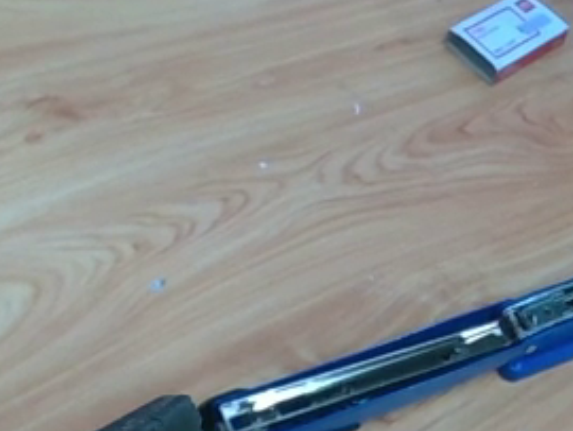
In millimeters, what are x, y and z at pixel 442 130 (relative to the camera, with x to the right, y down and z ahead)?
(83, -45, 443)

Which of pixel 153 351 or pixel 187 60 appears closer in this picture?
pixel 153 351

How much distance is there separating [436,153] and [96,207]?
0.169 metres

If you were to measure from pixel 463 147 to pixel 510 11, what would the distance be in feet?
0.350

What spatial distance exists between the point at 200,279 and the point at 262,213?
0.046 m

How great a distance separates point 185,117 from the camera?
42.5cm

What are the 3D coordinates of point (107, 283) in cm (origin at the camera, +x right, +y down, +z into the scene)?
(-7.4, 2.9, 36.6)

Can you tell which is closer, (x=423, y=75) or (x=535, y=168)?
(x=535, y=168)

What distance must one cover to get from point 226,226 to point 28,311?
9.1 cm

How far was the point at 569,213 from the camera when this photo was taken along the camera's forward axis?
16.52 inches

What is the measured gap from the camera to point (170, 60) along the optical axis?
17.61 inches

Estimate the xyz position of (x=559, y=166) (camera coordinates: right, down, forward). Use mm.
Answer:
(147, -27, 439)

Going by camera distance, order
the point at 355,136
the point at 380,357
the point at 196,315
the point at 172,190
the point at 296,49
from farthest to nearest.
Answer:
the point at 296,49, the point at 355,136, the point at 172,190, the point at 196,315, the point at 380,357

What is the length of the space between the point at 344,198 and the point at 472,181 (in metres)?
0.070

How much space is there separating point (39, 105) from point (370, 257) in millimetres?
170

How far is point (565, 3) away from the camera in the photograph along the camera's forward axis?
0.521 metres

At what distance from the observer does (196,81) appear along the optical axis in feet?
1.445

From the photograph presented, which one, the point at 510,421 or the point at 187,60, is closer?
the point at 510,421

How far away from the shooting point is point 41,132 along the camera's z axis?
1.344 ft

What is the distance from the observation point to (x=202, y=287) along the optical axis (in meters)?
0.369

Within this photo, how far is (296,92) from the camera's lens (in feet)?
1.458

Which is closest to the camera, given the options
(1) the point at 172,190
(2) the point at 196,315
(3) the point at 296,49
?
(2) the point at 196,315

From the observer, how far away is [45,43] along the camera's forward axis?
44.3cm
